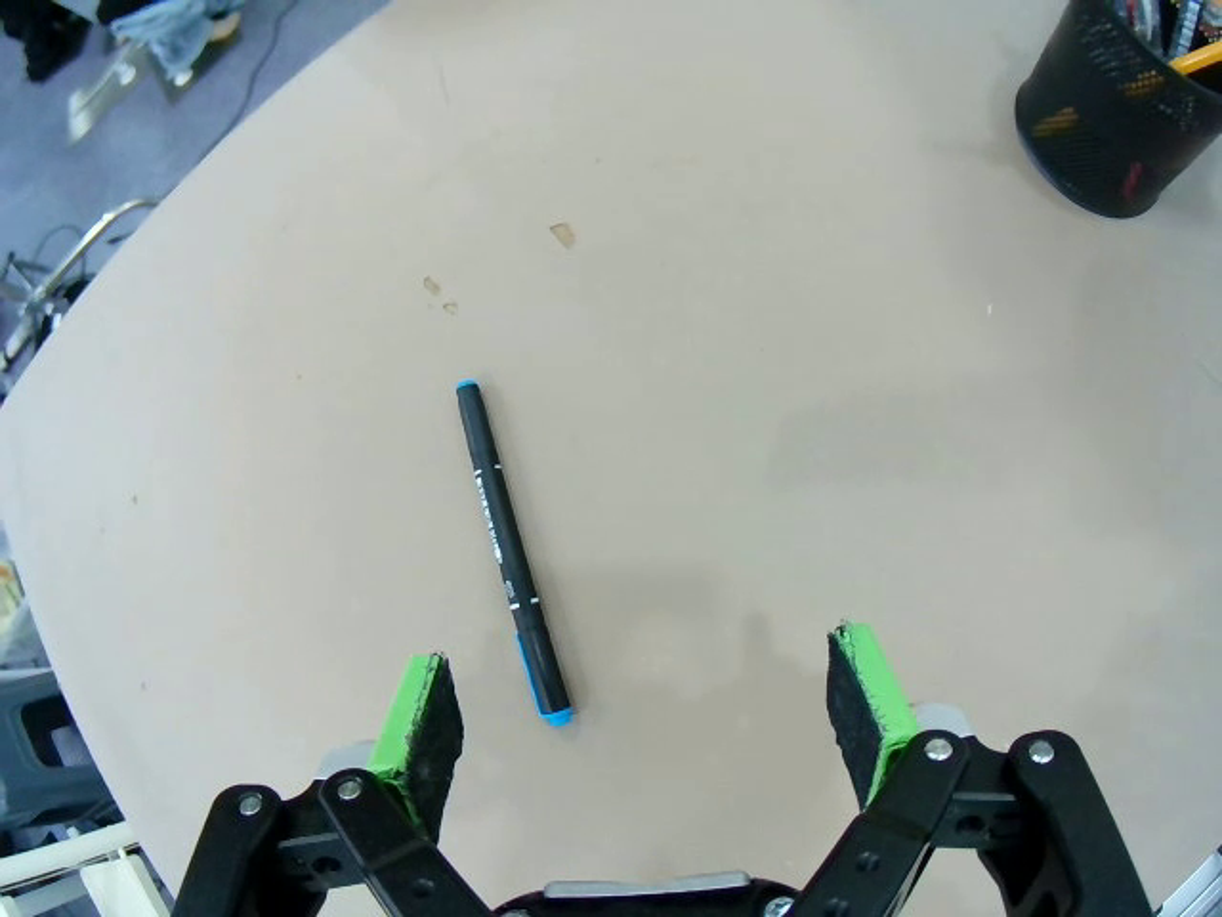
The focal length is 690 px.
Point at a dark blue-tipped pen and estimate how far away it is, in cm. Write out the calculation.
Location: (512, 547)
Opposite edges: (460, 382), (559, 724)
Apparent size = √((559 - 460)² + (724 - 382)²) = 356 px
Real size ≈ 13.0 cm
Distance = focal length · real size / apparent size = 690 · 13.0 / 356 = 25.2 cm
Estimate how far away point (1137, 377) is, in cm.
21.9
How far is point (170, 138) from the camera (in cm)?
137.8
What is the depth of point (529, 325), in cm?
26.1
